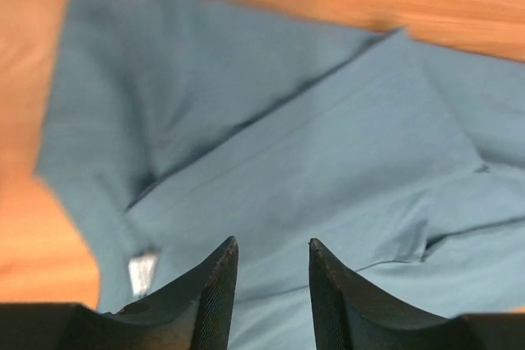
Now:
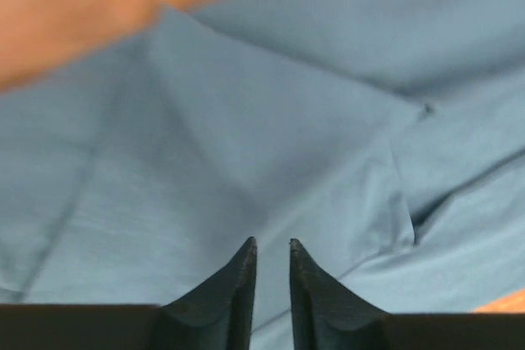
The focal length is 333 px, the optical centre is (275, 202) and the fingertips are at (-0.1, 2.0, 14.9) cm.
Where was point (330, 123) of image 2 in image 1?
[431, 149]
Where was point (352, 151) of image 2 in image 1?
[432, 176]
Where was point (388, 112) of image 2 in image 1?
[469, 157]
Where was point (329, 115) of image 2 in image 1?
[434, 144]
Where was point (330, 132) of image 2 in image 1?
[428, 156]
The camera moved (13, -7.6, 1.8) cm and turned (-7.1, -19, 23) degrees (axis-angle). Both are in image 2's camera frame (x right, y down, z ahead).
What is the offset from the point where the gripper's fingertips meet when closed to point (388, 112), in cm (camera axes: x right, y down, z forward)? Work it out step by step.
Same point in image 1: (469, 157)
Lens distortion: small
Without the rotation = (469, 157) rotated by (7.1, 19, -23) degrees = (612, -33)
Shift in x = 612 − 388 = 224 px
Pixels from centre = 612 − 275 = 337 px
Depth = (focal length × move right − pixels from centre × move ahead) ÷ shift = (333 × 13 − 337 × 1.8) ÷ 224 = (4329 − 606.6) ÷ 224 = 3722.4 ÷ 224 = 16.6 cm
Right of the camera = (x − centre x) × depth ÷ focal length = (388 − 275) × 16.6 ÷ 333 = 5.6 cm
Down from the camera = (y − centre y) × depth ÷ focal length = (112 − 202) × 16.6 ÷ 333 = -4.5 cm
From the fingertips = (right, down, depth) − fingertips = (5.6, -4.5, 16.6) − (-0.1, 2.0, 14.9) = (5.7, -6.5, 1.7) cm
Would the fingertips close on that exact spot? no
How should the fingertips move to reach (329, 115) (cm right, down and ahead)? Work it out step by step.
Same point in image 1: (434, 144)
Lens distortion: small
Without the rotation = (434, 144) rotated by (7.1, 19, -23) degrees = (551, -22)
Shift in x = 551 − 329 = 222 px
Pixels from centre = 551 − 275 = 276 px
Depth = (focal length × move right − pixels from centre × move ahead) ÷ shift = (333 × 13 − 276 × 1.8) ÷ 222 = (4329 − 496.8) ÷ 222 = 3832.2 ÷ 222 = 17.3 cm
Right of the camera = (x − centre x) × depth ÷ focal length = (329 − 275) × 17.3 ÷ 333 = 2.8 cm
Down from the camera = (y − centre y) × depth ÷ focal length = (115 − 202) × 17.3 ÷ 333 = -4.5 cm
From the fingertips = (right, down, depth) − fingertips = (2.8, -4.5, 17.3) − (-0.1, 2.0, 14.9) = (2.9, -6.5, 2.4) cm
Would the fingertips close on that exact spot? no
